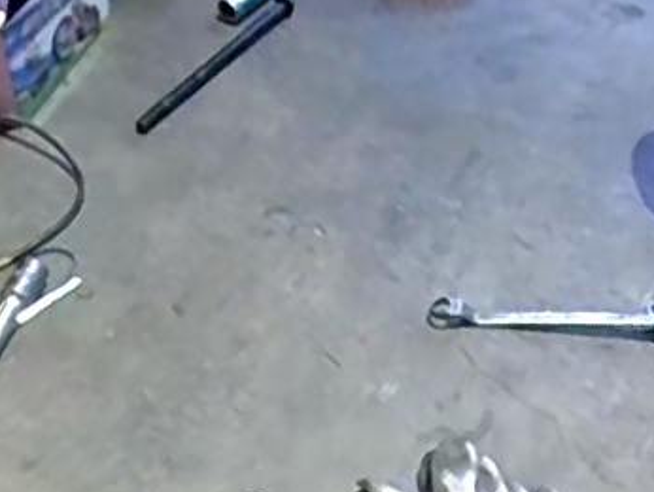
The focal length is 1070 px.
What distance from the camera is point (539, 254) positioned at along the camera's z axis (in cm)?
83.1

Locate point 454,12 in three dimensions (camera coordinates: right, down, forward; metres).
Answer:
(0.123, -0.224, 1.029)

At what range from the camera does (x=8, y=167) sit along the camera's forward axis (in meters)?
0.872

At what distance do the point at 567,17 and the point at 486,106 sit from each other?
0.194 meters

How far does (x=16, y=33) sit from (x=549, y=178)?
442mm

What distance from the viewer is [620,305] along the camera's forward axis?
79.3 centimetres

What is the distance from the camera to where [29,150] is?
0.883 m

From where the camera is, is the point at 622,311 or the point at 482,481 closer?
the point at 482,481

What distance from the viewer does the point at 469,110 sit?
94.5 centimetres

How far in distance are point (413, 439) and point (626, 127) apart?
1.336 feet

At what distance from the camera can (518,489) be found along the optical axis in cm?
65.5

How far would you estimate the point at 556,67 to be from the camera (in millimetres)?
1012

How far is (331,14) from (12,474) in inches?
21.04

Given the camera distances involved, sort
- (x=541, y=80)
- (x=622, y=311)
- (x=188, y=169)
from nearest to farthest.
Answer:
(x=622, y=311), (x=188, y=169), (x=541, y=80)

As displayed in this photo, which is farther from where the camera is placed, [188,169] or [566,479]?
[188,169]

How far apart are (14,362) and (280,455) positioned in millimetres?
193

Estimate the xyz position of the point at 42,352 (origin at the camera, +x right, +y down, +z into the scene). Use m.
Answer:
(-0.193, 0.073, 0.732)

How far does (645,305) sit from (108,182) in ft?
1.407

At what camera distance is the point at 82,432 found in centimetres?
69.9

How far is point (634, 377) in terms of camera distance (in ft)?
2.448

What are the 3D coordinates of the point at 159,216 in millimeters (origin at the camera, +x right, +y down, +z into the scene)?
(-130, -23, 841)

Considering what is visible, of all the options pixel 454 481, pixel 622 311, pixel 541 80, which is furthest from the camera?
pixel 541 80

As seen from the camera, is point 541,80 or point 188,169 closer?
point 188,169
